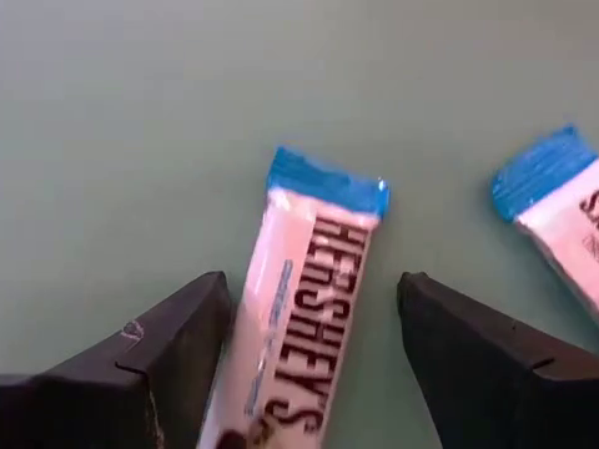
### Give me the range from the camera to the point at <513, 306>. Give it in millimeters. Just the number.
112

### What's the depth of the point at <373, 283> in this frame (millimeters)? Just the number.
112

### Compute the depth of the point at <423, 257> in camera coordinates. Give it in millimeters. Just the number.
114

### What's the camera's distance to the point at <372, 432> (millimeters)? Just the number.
106

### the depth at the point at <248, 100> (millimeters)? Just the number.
122

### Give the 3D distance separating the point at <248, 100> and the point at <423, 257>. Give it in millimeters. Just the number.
69

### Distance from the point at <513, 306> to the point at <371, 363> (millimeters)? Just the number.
42

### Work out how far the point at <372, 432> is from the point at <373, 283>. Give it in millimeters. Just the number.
38

